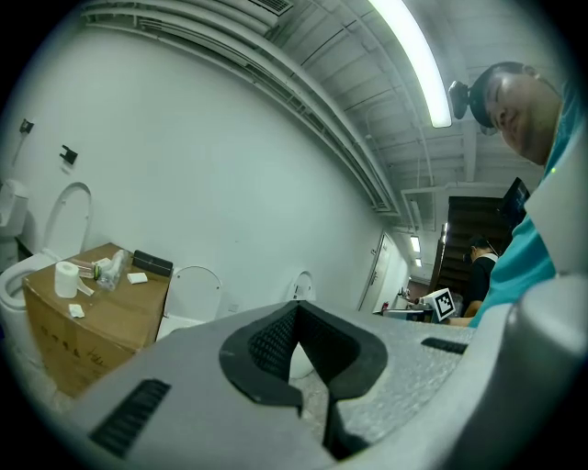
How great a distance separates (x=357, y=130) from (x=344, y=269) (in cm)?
197.0

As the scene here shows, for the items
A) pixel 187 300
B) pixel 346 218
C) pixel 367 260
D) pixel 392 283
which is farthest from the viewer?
pixel 392 283

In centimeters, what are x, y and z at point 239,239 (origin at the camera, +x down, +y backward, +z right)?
(4.9, -118.8, -50.5)

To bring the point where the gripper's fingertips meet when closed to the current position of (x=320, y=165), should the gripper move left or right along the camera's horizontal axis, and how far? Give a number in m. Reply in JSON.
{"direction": "right", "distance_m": 0.305}

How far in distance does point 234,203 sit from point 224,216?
14.2cm

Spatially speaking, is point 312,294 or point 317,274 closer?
point 312,294

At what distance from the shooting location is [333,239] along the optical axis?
191.8cm

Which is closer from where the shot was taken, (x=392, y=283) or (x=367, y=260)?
(x=367, y=260)

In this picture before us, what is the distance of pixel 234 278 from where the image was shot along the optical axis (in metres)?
1.186

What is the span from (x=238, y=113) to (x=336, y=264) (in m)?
2.248

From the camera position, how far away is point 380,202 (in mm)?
2366

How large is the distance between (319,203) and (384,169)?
1.262 metres

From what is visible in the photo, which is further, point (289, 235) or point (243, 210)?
point (289, 235)

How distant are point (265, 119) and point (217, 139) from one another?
551 millimetres

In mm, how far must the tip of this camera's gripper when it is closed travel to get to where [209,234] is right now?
1173

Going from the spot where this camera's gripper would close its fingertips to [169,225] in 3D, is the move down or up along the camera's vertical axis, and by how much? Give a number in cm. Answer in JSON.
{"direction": "up", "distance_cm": 11.7}

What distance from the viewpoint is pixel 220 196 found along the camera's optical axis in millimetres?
1057

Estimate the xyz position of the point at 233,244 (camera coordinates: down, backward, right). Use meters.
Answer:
(0.097, -1.162, -0.547)

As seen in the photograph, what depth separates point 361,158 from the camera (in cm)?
158.9

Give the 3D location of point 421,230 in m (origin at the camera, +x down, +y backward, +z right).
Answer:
(-0.066, -2.617, 2.964)

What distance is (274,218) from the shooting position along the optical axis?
136.9 centimetres

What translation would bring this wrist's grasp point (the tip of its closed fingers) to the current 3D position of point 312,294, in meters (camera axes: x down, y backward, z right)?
(0.687, -1.491, 0.200)

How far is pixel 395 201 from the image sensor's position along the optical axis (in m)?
2.060

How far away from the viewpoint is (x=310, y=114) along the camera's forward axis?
4.321 feet

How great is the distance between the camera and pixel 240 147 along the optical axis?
1091 millimetres

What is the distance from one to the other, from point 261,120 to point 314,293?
6.651 feet

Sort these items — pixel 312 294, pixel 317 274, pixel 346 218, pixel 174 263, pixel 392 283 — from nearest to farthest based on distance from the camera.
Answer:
1. pixel 174 263
2. pixel 312 294
3. pixel 317 274
4. pixel 346 218
5. pixel 392 283
